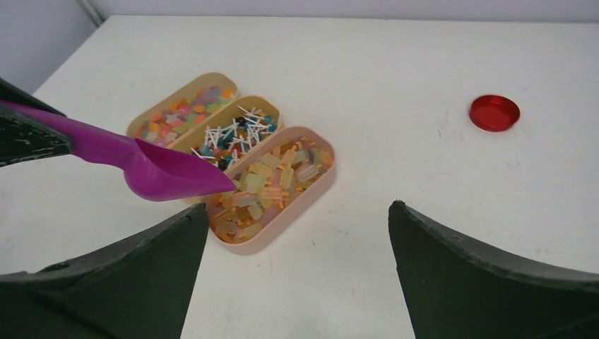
The side offset from the fingertips to the magenta scoop near (169,174) works out to 113 millimeters left.
Projected onto the approach axis, the distance from the fingertips to the magenta scoop near (169,174) comes to 86 millimeters.
